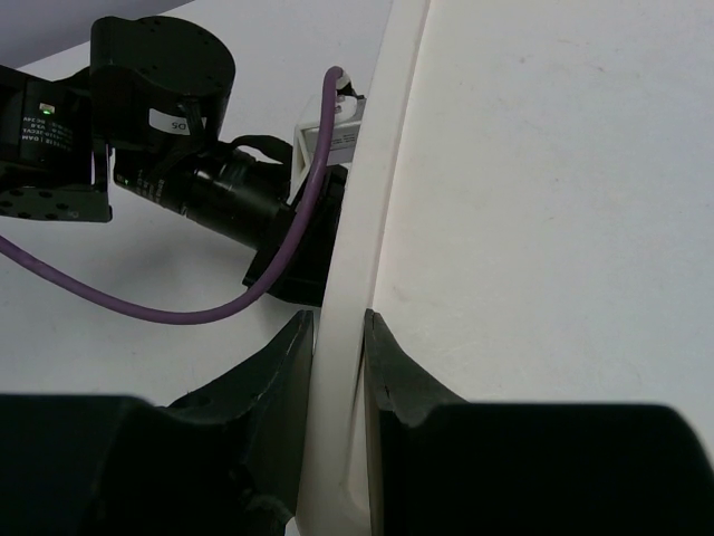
Checking: how far is the surface at x=507, y=190 from my camera right now? Tell me briefly.
The camera sees the surface at x=507, y=190 at a depth of 17 cm.
what depth is the surface at x=318, y=276 at
Tell me briefly.
The camera is separated from the surface at x=318, y=276 by 33 cm.
Let me know the depth of the surface at x=281, y=423. Tell me briefly.
Seen from the camera, the surface at x=281, y=423 lies at a depth of 7 cm.
What is the distance between the camera and the surface at x=645, y=333? Tell me briefly.
Along the camera's viewing axis, the surface at x=645, y=333 is 16 cm out.
What's the z-distance of the surface at x=177, y=308 from the camera? Tell me briefly.
In camera coordinates, the surface at x=177, y=308 has a depth of 42 cm.
What is the distance between the camera and the surface at x=369, y=271? Tell me briefly.
The camera is separated from the surface at x=369, y=271 by 14 cm.
How far from the camera would you say the surface at x=348, y=279 is? Tell me briefly.
The range from the camera to the surface at x=348, y=279 is 14 cm.
